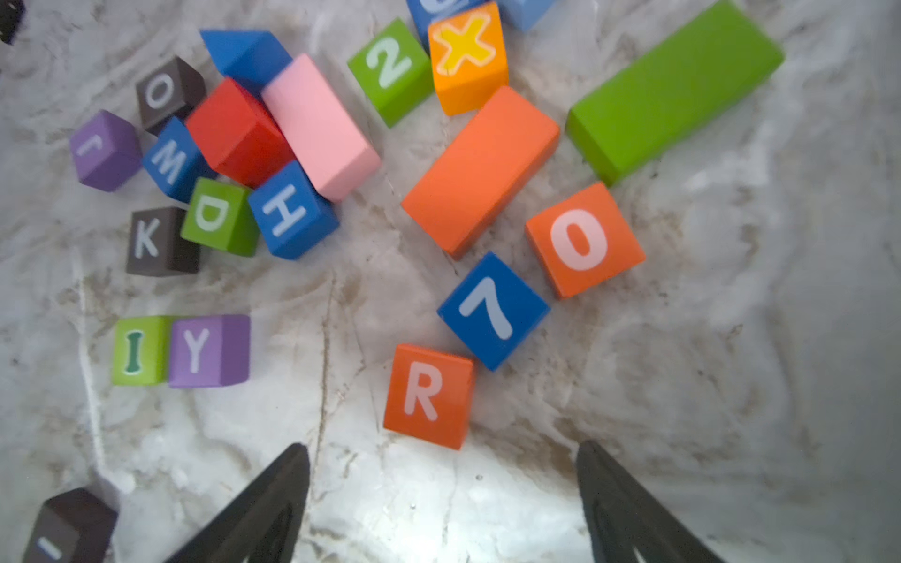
From the viewpoint of someone looking back toward the camera, is the orange brick near 580,235 left of the pink brick near 339,159?
Answer:
yes
Suppose a fan blew on the block near 718,57 from the side that faces away from the centre of the picture. Which way would it get pushed, left or right?
Answer:
left
The gripper is over the pink brick near 339,159 and must go to the orange brick near 580,235. Which way across the image should it move, right or left?
Answer:
right
Which way in the image should the block near 718,57 be dragged so it ends up nearer the green brick near 405,77, left or right?
Answer:
left
